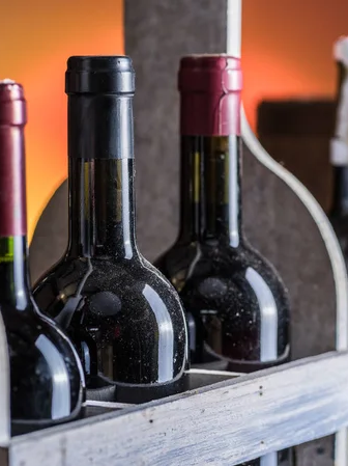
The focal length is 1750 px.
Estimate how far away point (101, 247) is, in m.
0.792
